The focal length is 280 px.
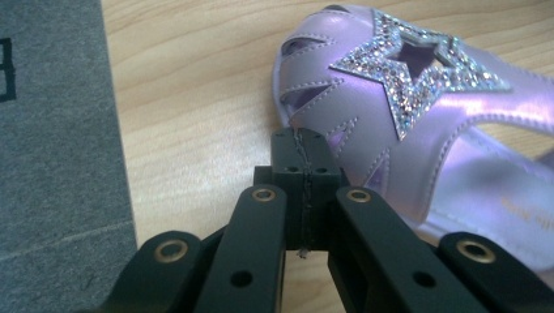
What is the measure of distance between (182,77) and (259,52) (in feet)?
0.13

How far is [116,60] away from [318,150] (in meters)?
0.10

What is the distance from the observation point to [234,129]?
126 mm

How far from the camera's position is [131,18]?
0.14m

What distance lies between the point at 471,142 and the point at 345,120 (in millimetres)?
50

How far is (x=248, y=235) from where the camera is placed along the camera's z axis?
0.06 m

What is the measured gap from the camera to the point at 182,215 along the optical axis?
0.368 feet

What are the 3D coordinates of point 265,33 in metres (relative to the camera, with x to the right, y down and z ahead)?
(-0.006, -0.063, 0.144)

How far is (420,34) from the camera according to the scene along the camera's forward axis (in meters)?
0.10

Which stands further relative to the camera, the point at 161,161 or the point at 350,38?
the point at 161,161

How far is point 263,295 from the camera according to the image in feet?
0.15

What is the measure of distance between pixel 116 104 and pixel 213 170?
52mm

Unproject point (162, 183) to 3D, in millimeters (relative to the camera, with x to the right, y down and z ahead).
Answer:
(-46, 11, 115)

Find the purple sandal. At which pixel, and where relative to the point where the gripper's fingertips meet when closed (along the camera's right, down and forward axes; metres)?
(417,118), offset (0.046, -0.009, -0.007)

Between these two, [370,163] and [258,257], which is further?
[370,163]

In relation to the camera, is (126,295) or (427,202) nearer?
(126,295)

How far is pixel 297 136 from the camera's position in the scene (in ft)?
0.32

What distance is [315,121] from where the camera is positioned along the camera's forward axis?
98 mm
